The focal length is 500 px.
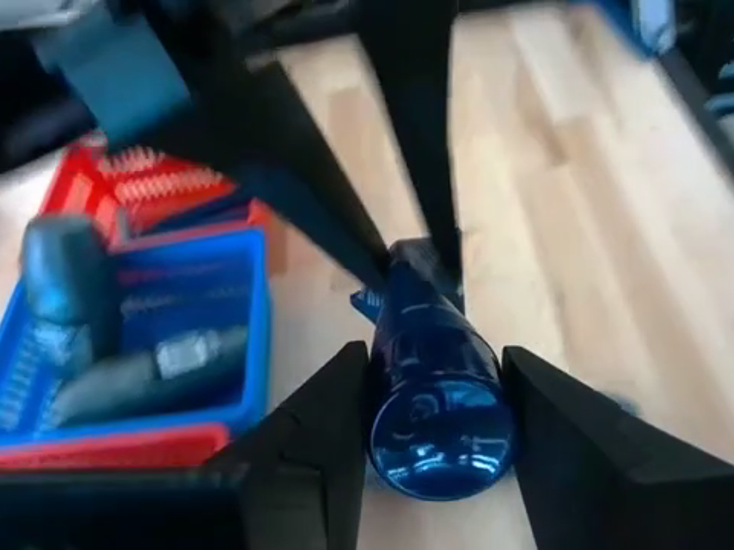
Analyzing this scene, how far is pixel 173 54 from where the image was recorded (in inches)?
3.85

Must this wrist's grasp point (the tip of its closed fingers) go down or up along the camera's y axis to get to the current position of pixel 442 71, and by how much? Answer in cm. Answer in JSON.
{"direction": "up", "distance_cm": 6.2}

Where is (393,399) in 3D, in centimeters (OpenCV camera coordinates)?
(0.5, 2.2, 8.5)

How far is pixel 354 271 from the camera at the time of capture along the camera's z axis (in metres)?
0.13

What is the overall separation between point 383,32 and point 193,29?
44mm

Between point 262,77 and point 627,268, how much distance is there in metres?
0.26

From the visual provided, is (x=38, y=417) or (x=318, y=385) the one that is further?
(x=38, y=417)

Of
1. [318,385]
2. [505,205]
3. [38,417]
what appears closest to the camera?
[318,385]

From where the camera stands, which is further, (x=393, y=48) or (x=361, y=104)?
(x=361, y=104)

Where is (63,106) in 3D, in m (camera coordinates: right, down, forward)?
(-0.069, -0.039, 0.116)

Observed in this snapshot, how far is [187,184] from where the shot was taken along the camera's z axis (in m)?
0.40

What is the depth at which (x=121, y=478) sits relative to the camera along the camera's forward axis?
3.6 cm

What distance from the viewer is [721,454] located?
234 mm

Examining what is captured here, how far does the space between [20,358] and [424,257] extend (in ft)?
0.88

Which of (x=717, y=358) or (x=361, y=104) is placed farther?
(x=361, y=104)

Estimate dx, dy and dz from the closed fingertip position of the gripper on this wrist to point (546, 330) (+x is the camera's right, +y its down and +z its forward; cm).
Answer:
(9.1, 1.3, 17.9)

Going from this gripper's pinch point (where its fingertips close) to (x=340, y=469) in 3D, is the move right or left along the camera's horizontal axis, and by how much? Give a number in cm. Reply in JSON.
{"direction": "left", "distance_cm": 1.9}

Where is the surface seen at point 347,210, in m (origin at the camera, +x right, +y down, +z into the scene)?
(-0.005, -0.017, 0.133)

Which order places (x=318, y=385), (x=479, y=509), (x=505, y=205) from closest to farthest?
1. (x=318, y=385)
2. (x=479, y=509)
3. (x=505, y=205)

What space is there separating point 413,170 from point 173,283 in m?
0.25

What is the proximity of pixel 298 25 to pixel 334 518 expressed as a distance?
52.8 cm

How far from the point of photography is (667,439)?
0.06m

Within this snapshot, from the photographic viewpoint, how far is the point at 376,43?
3.61 inches

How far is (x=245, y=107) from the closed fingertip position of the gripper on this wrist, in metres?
0.07

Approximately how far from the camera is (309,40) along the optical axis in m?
0.52

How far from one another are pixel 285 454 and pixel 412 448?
0.107ft

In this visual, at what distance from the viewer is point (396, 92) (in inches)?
4.04
